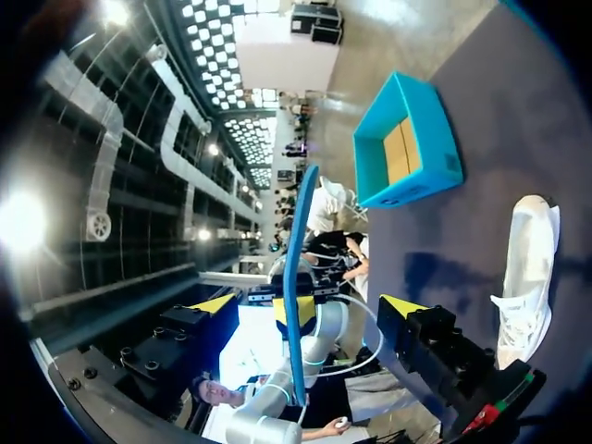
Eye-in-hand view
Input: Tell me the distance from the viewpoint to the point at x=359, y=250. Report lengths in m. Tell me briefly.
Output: Depth: 1.55 m.
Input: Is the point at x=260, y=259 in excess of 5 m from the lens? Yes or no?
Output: yes
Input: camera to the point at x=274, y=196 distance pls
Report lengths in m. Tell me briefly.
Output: It's roughly 7.58 m from the lens.
